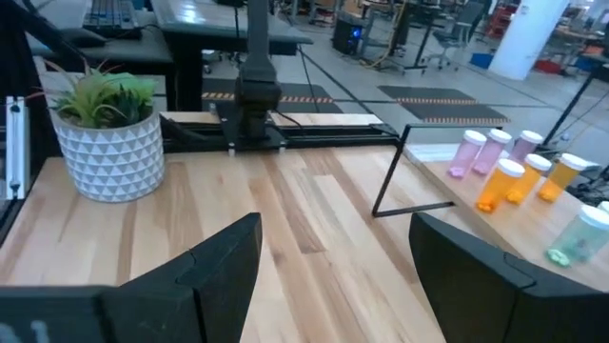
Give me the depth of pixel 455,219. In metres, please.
around 0.583 metres
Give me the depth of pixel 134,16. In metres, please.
around 1.007 metres
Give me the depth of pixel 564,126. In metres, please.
around 3.352 metres
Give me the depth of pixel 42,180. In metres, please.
around 0.474 metres
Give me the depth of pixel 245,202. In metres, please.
around 0.518 metres
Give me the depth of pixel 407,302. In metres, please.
around 0.413 metres
